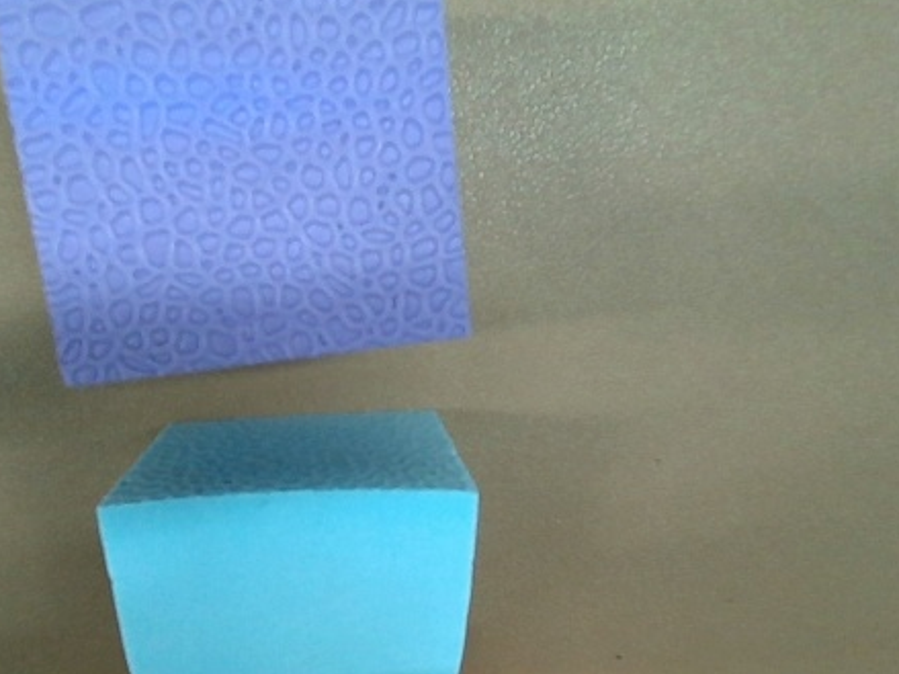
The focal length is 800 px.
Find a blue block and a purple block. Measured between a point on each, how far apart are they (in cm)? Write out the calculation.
Blue block: at (291, 582), depth ≈ 11.9 cm
Purple block: at (248, 156), depth ≈ 10.0 cm
Difference in the image plane ≈ 5.8 cm
Depth difference = 11.9 - 10.0 = 1.9 cm
Total distance = sqrt(difference in the image plane^2 + depth difference^2) = sqrt(5.8^2 + 1.9^2) = 6.1 cm
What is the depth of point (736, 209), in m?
0.168
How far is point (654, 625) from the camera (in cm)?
19.1
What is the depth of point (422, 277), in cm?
10.5
